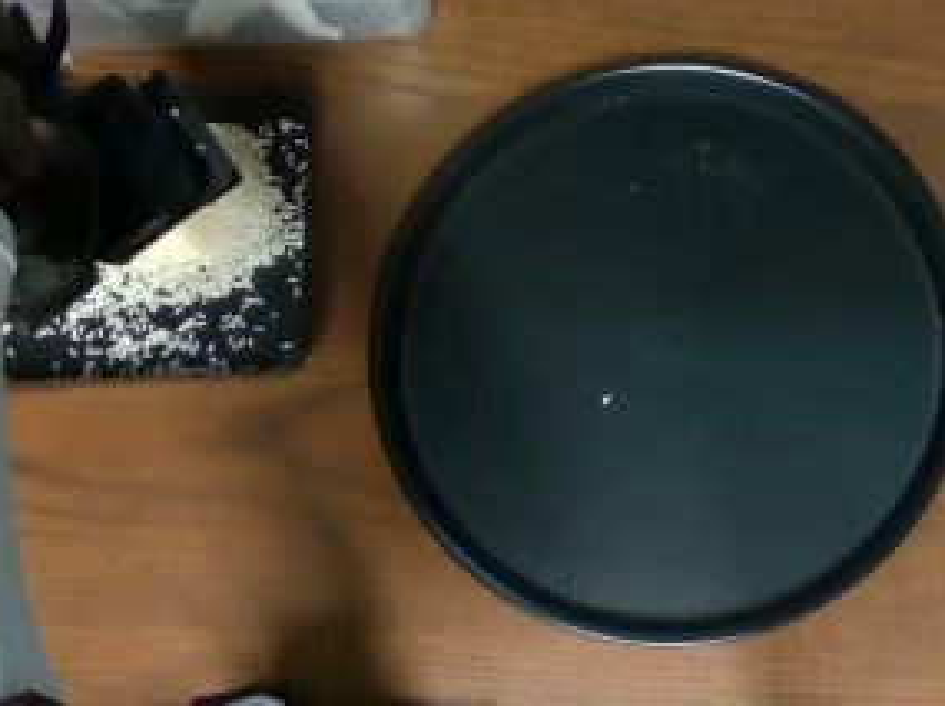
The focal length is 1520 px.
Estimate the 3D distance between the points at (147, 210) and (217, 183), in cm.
3.4
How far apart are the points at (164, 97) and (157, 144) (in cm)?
3.8
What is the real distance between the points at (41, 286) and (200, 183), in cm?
8.2
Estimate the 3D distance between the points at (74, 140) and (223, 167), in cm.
7.3
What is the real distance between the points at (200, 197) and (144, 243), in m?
0.032
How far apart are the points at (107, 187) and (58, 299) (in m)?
0.087
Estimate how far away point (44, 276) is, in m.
0.668
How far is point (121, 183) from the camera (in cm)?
66.1
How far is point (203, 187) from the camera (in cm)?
67.8
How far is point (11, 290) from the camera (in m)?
0.669
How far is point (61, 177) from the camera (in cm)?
60.7
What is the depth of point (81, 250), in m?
0.659
